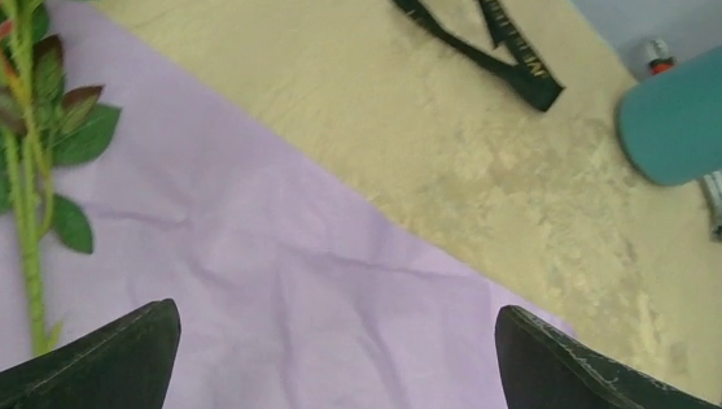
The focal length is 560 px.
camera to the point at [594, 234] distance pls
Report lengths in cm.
44.7 centimetres.
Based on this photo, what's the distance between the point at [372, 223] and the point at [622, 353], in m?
0.231 metres.
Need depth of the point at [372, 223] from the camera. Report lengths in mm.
350 millimetres.
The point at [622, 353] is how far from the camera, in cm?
42.3 centimetres.
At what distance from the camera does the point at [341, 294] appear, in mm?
326 millimetres.
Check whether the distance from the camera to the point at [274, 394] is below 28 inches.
Yes.
